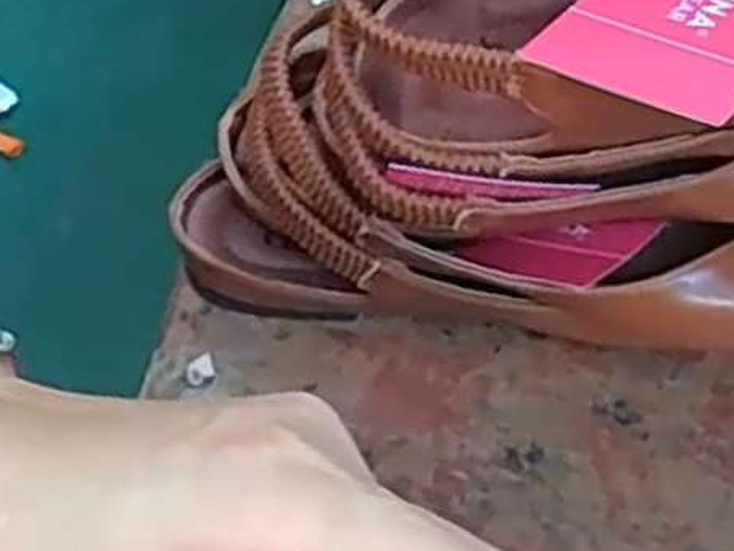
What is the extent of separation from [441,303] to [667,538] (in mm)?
103

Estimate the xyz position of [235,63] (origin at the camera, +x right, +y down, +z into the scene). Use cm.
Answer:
(-16.0, -25.9, 143.7)

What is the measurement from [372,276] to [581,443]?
0.092 meters

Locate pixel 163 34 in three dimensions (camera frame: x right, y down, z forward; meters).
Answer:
(-0.258, -0.306, 1.498)

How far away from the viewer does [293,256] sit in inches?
16.21

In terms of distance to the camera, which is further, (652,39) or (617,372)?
(617,372)

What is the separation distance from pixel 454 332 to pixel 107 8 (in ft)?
4.106

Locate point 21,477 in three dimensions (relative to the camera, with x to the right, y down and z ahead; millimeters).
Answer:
(-59, 35, 211)

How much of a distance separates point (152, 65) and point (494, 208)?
1.246 meters

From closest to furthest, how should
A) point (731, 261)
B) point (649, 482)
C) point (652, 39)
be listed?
point (652, 39) → point (731, 261) → point (649, 482)

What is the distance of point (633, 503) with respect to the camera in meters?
0.380

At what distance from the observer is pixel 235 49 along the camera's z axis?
4.720 ft

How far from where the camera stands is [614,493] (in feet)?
1.249

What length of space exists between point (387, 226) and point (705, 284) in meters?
0.098

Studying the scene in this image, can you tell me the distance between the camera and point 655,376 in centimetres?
40.3

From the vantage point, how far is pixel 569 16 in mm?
287

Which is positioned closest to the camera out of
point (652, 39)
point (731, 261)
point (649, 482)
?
point (652, 39)

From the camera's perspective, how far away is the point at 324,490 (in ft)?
0.663

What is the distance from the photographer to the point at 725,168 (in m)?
0.327

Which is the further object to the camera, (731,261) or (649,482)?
(649,482)

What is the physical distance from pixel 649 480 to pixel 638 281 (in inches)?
2.88

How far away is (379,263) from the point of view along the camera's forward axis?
36.3cm

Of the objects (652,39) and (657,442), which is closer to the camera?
(652,39)
